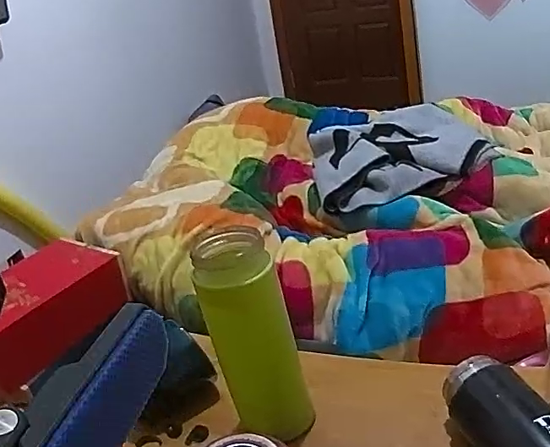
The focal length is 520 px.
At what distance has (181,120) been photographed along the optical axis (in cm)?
234.2

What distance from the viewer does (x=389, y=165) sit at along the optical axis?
92.2 centimetres

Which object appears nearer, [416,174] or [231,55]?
[416,174]

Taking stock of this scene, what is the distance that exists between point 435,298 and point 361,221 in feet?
0.866

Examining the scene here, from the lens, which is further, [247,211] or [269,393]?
[247,211]

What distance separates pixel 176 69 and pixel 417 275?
1.907m

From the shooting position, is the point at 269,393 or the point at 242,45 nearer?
the point at 269,393

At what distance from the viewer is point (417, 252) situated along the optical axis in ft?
2.270

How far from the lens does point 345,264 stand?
0.715 m

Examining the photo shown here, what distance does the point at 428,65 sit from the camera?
2174mm

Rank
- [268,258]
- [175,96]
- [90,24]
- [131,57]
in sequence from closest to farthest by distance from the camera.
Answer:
[268,258] < [90,24] < [131,57] < [175,96]

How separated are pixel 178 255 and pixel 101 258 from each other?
5.01 inches

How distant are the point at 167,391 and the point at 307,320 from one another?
29.0 cm

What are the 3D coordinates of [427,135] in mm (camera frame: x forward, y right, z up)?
(967, 293, 168)

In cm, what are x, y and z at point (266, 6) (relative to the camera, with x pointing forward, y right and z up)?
(290.0, -8.2, 126.4)

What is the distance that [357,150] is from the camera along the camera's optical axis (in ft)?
3.154

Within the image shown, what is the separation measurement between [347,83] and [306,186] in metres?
2.039

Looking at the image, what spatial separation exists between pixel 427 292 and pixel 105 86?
1.607 meters

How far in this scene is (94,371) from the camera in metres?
0.098

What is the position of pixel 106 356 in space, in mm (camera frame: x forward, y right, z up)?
(102, -35, -27)

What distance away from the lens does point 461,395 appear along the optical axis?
36.1 cm

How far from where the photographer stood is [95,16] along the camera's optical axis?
179.2 centimetres

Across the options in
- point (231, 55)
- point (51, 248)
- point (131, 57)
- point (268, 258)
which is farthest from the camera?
point (231, 55)
